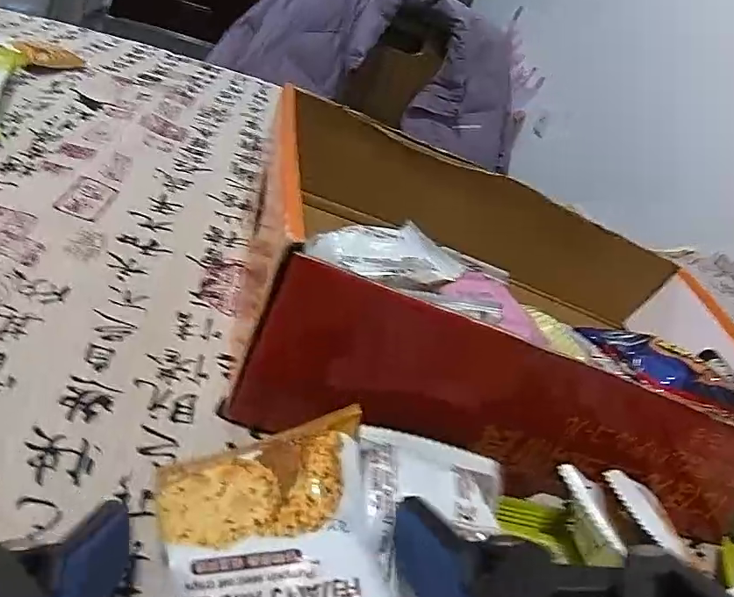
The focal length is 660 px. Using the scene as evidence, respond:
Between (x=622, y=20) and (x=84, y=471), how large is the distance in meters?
1.932

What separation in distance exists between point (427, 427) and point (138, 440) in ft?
0.322

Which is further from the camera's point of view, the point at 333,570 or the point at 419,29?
the point at 419,29

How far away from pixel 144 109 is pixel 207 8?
4335mm

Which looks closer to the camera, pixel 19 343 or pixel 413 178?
pixel 19 343

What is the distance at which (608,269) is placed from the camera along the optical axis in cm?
46.2

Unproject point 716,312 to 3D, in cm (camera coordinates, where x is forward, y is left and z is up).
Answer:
(41.9, -24.8, -0.5)

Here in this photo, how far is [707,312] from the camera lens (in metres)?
0.427

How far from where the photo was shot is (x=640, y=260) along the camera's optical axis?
0.460 metres

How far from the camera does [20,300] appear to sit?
0.722 feet

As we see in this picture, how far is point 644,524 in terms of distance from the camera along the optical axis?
206 mm

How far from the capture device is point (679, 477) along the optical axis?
257mm

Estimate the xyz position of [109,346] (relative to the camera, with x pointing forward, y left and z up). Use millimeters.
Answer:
(223, 92, -17)

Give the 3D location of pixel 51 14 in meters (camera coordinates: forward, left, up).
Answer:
(3.019, 1.632, 1.581)

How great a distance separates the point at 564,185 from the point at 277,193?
1697 mm

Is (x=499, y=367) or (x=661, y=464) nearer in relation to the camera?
(x=499, y=367)

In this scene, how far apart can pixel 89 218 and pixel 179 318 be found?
81 mm

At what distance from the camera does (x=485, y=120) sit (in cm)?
126.5

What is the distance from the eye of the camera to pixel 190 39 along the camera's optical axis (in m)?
4.245

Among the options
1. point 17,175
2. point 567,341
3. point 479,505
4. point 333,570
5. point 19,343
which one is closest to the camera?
point 333,570

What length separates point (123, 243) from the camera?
28.6 cm

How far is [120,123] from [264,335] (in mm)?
282

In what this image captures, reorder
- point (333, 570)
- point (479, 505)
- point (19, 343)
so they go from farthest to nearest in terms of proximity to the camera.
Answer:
1. point (19, 343)
2. point (479, 505)
3. point (333, 570)
